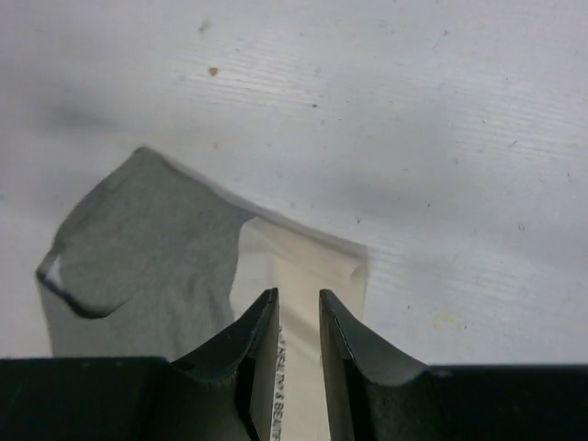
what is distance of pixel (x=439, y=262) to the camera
0.221 metres

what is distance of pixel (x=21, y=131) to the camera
0.303 metres

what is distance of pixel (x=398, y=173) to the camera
0.216 metres

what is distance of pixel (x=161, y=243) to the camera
0.285 metres

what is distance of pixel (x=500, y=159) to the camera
0.196 metres

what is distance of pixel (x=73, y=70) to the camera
0.271 metres

